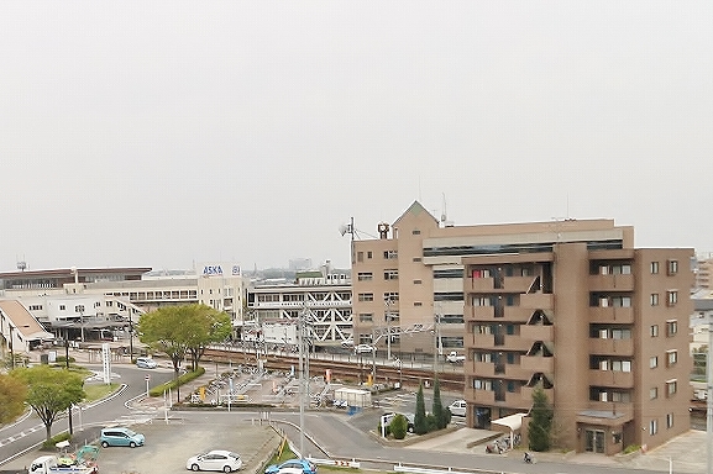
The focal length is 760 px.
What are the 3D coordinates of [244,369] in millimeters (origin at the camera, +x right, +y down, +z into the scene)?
(-11690, 13859, 76491)

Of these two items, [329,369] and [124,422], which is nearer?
[124,422]

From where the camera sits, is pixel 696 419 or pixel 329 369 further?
pixel 329 369

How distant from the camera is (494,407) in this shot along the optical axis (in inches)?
1818

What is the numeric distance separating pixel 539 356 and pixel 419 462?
10262 millimetres

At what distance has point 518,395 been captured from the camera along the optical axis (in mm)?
44846

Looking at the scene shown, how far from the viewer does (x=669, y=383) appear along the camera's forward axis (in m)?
44.6

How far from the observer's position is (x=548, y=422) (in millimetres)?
41755

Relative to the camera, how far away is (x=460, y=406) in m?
52.2

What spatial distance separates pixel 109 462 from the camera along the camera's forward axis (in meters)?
38.1

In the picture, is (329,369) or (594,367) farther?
(329,369)

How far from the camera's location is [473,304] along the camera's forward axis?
46.6m

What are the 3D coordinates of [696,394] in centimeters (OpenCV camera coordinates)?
(2225, 1082, 5310)

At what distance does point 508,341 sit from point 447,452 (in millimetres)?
8033

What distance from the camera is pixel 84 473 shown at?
33.9 m

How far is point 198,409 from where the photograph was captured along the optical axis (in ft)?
179

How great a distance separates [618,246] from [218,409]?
148 feet

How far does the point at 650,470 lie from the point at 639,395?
537 cm

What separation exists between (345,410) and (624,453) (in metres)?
20.1

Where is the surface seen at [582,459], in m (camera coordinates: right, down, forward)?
(11.49, 11.70, 40.00)

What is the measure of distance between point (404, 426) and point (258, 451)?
906 centimetres
